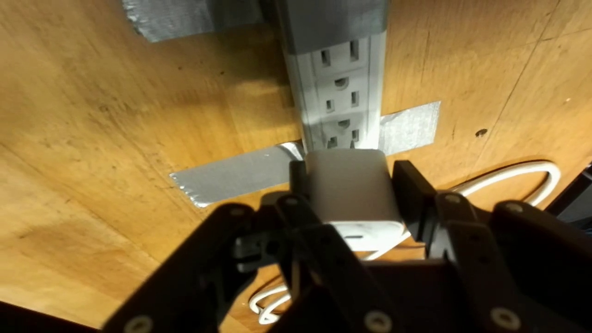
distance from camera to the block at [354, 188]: 6.3 inches
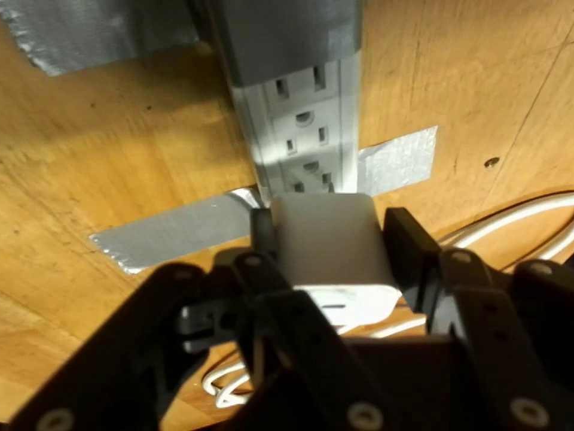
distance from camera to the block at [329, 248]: 6.4 inches
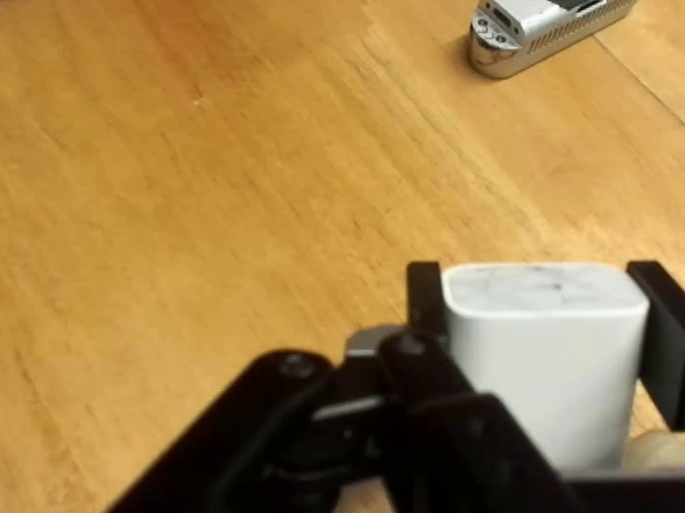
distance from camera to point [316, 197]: 9.3 inches
